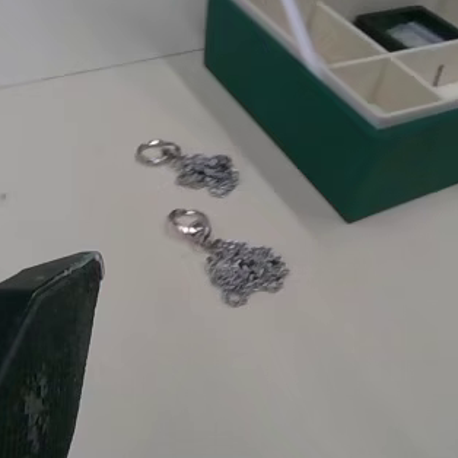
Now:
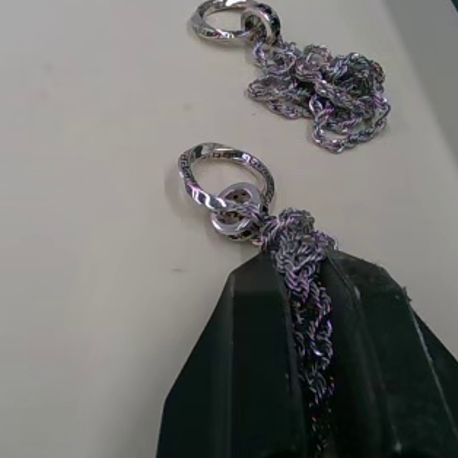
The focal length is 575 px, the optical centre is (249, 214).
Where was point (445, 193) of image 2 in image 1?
[271, 201]
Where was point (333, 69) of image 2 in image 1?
[210, 162]
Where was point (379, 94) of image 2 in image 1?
[232, 167]
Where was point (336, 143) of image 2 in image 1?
[221, 193]
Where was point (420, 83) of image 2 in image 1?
[247, 158]
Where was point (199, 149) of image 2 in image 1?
[174, 212]
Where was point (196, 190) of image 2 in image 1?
[178, 226]
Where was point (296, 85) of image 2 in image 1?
[197, 173]
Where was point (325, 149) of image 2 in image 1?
[218, 197]
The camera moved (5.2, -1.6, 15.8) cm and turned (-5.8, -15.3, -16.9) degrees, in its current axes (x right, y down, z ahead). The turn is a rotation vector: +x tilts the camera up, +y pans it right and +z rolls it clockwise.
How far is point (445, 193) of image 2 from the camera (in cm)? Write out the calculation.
In image 1: (271, 201)
Lens distortion: small
Corrected for the turn = (271, 201) rotated by (5.8, 15.3, 16.9) degrees = (441, 172)
Parallax in y = 172 - 193 = -21 px
Pixels from centre = 172 - 214 = -42 px
Depth = (focal length * move down - pixels from centre * move ahead) / parallax = (575 * (-1.6) - (-42) * 15.8) / (-21) = (-920 - (-663.6)) / (-21) = -256.4 / (-21) = 12.2 cm
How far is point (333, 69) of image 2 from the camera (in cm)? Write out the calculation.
In image 1: (210, 162)
Lens distortion: small
Corrected for the turn = (210, 162) rotated by (5.8, 15.3, 16.9) degrees = (390, 115)
Parallax in x = 390 - 333 = 57 px
Pixels from centre = 390 - 249 = 141 px
Depth = (focal length * move right - pixels from centre * move ahead) / parallax = (575 * 5.2 - 141 * 15.8) / 57 = (2990 - 2227.8) / 57 = 762.2 / 57 = 13.4 cm
